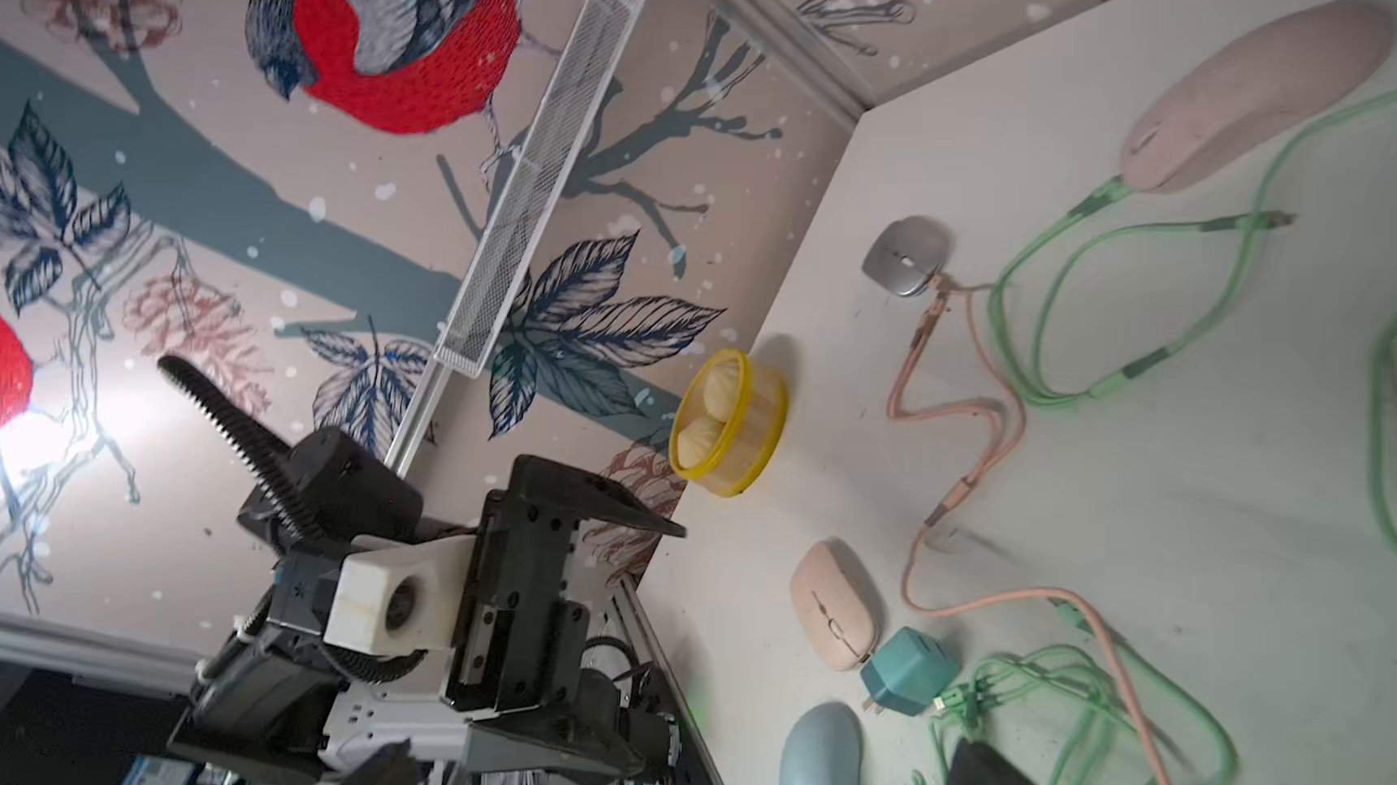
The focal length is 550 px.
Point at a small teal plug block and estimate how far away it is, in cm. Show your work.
Pixel: (905, 669)
Edge pixels: (879, 706), (936, 641)
Span in the image = sqrt((936 - 879)^2 + (706 - 641)^2) = 86 px
Real span: about 5.3 cm
Depth = focal length * real span / span in the image = 550 * 5.3 / 86 = 33.9 cm
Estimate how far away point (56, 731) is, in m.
0.703
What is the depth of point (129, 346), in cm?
61.1
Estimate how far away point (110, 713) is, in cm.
74.0
